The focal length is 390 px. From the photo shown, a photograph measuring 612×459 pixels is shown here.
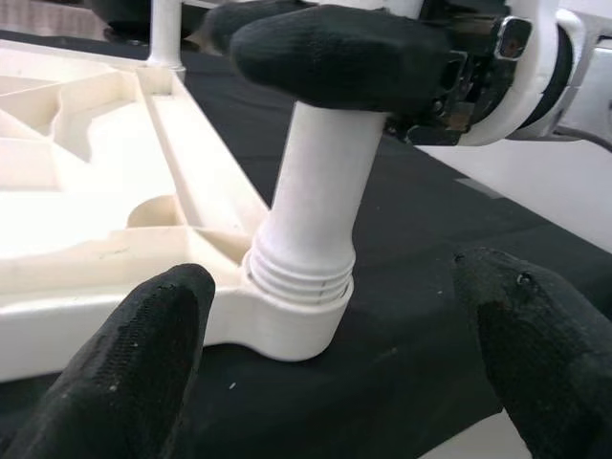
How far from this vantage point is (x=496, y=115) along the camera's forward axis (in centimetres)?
13.9

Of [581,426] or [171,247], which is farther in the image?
[171,247]

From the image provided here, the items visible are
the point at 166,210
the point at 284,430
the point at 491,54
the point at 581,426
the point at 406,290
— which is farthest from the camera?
the point at 406,290

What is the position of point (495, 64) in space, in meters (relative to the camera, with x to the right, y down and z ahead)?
(0.058, -0.052, 0.123)

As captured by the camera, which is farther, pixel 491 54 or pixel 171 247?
pixel 171 247

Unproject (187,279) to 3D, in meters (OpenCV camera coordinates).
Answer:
(-0.027, 0.011, 0.089)

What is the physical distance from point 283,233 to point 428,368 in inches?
4.10

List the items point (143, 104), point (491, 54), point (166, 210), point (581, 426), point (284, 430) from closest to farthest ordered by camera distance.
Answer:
point (581, 426)
point (491, 54)
point (284, 430)
point (166, 210)
point (143, 104)

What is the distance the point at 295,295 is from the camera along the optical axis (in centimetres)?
15.8

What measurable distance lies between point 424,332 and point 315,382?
0.235 feet

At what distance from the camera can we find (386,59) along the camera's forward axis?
0.10 metres

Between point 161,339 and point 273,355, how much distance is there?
0.324 feet

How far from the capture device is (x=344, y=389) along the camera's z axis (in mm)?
165

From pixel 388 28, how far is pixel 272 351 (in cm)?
12.5

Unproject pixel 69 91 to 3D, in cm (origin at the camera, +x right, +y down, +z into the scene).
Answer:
(-18.9, -11.0, 31.2)

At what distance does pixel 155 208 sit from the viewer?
7.18 inches

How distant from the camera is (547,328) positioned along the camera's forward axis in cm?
6.8

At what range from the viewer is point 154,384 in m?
0.07

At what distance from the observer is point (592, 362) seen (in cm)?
6.0

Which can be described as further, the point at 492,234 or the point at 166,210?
the point at 492,234

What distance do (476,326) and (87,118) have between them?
33.0 centimetres

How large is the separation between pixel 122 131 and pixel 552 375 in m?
0.31

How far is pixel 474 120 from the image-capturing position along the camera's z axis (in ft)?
0.45
